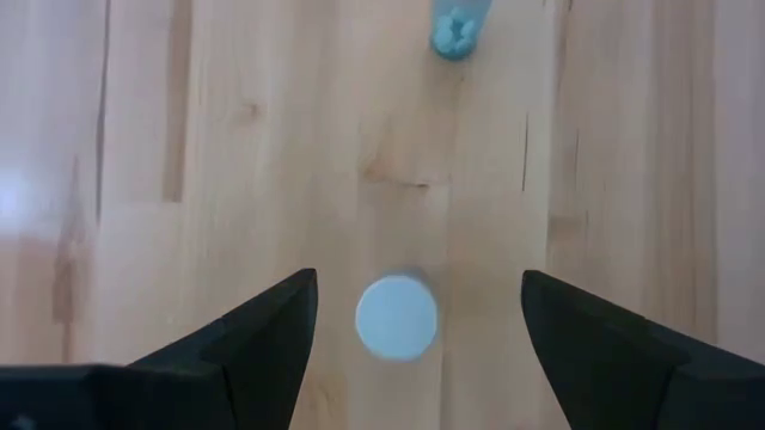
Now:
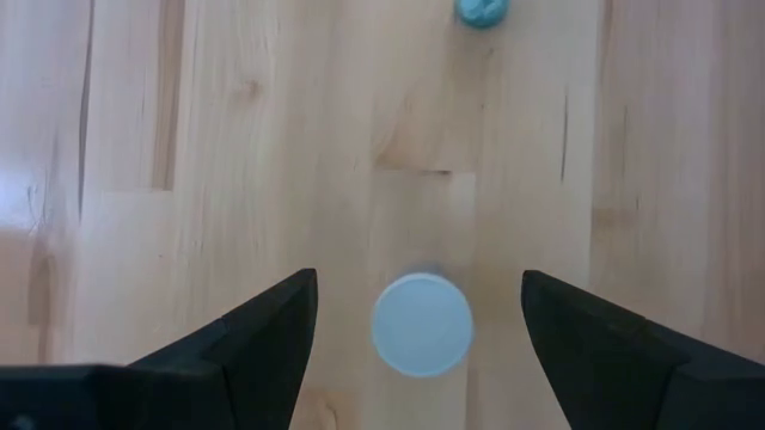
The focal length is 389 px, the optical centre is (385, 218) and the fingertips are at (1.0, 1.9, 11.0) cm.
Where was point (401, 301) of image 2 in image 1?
[377, 300]
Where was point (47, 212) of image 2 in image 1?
[68, 220]
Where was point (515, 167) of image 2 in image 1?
[483, 181]
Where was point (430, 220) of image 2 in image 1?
[409, 227]
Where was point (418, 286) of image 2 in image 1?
[392, 287]
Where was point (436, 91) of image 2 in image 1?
[414, 114]
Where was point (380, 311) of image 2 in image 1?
[362, 308]
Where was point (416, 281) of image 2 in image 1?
[391, 282]
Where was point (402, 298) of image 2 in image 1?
[378, 297]
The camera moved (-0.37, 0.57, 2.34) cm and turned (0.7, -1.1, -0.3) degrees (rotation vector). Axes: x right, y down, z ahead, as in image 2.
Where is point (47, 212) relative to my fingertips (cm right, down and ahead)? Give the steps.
Match in image 1: (68, 220)
Lens distortion: small
With the camera's turn undone = (68, 220) rotated by (-0.7, 1.1, 0.3) degrees = (80, 223)
Shift in x = 80 − 47 = 33 px
Pixels from centre = 80 − 385 = -305 px
Depth = (focal length × move right − pixels from centre × move ahead) ÷ shift = (389 × (-0.37) − (-305) × 2.34) ÷ 33 = (-143.93 − (-713.7)) ÷ 33 = 569.77 ÷ 33 = 17.3 cm
Right of the camera ≈ -15.3 cm
Down from the camera ≈ -0.3 cm
Offset = (right, down, depth) − fingertips = (-15.3, -0.3, 17.3) − (1.0, 1.9, 11.0) = (-16.3, -2.2, 6.3) cm
Would the fingertips close on that exact spot? no
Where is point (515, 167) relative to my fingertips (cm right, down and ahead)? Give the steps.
Match in image 1: (483, 181)
Lens distortion: small
With the camera's turn undone = (483, 181) rotated by (-0.7, 1.1, 0.3) degrees = (491, 186)
Shift in x = 491 − 515 = -24 px
Pixels from centre = 491 − 385 = 106 px
Depth = (focal length × move right − pixels from centre × move ahead) ÷ shift = (389 × (-0.37) − 106 × 2.34) ÷ (-24) = (-143.93 − 248.04) ÷ (-24) = -391.97 ÷ (-24) = 16.3 cm
Right of the camera = (x − centre x) × depth ÷ focal length = (515 − 385) × 16.3 ÷ 389 = 5.4 cm
Down from the camera = (y − centre y) × depth ÷ focal length = (167 − 218) × 16.3 ÷ 389 = -2.1 cm
Offset = (right, down, depth) − fingertips = (5.4, -2.1, 16.3) − (1.0, 1.9, 11.0) = (4.4, -4.0, 5.3) cm
Would the fingertips close on that exact spot? no
